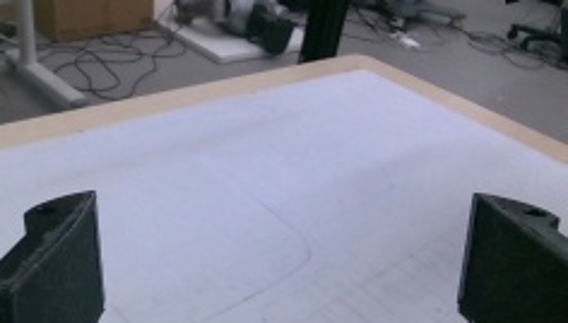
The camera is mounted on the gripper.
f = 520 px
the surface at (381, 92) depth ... 25 inches
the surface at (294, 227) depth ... 15 inches
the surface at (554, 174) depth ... 21 inches
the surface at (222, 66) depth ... 94 inches
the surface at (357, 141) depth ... 21 inches
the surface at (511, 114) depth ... 97 inches
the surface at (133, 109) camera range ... 20 inches
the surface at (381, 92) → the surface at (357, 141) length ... 6 inches
